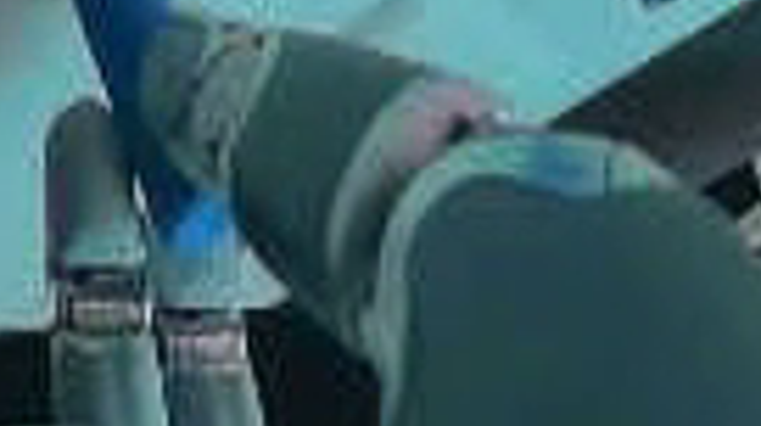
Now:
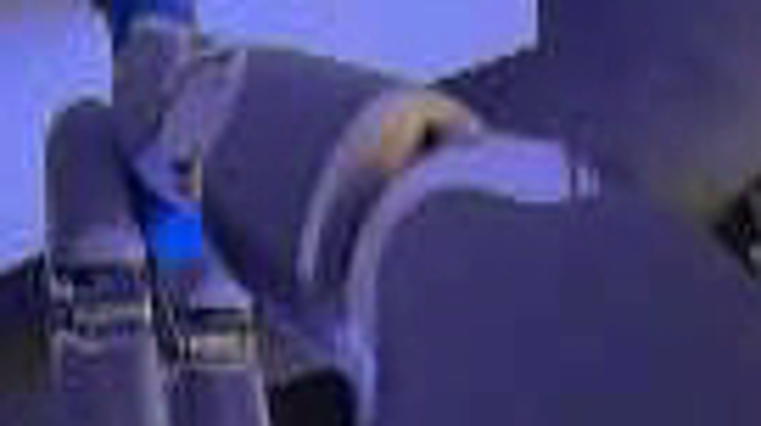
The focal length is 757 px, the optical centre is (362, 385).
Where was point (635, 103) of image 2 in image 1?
out of view
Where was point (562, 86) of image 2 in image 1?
out of view
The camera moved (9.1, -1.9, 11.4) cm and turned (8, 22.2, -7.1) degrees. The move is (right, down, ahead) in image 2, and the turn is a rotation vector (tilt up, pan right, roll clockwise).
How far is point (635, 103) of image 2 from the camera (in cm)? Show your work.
Same point in image 1: out of view, so can't triangulate
Depth by eye ~ 30.2 cm
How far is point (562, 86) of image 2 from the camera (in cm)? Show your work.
Same point in image 1: out of view, so can't triangulate
Depth by eye ~ 26.7 cm
